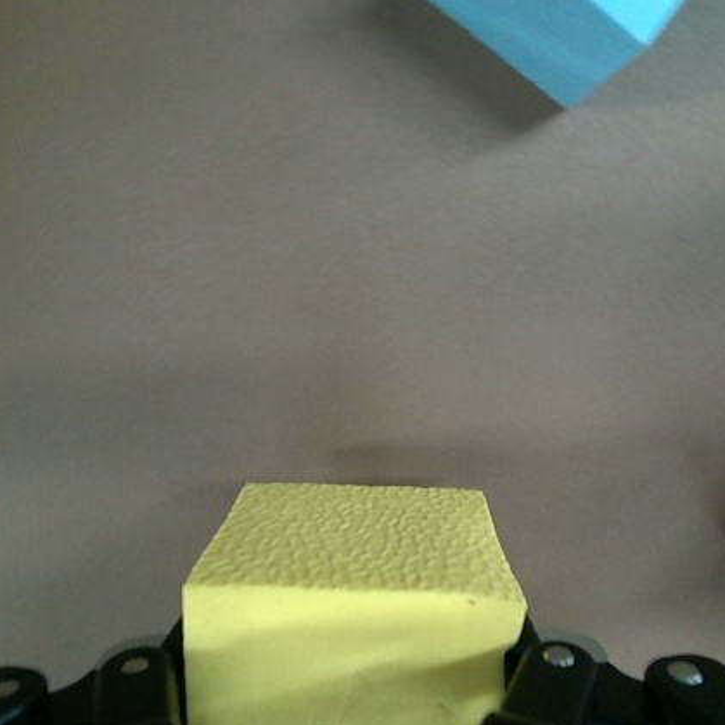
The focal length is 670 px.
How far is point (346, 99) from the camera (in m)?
0.19
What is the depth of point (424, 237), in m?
0.20
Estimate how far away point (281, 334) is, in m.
0.20
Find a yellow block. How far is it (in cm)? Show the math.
Location: (355, 613)
Opposite edges: (184, 622), (521, 622)
Span in the image = 521 - 184 = 337 px
True span ≈ 5.6 cm
Distance from the camera = focal length · true span / span in the image = 670 · 5.6 / 337 = 11.1 cm
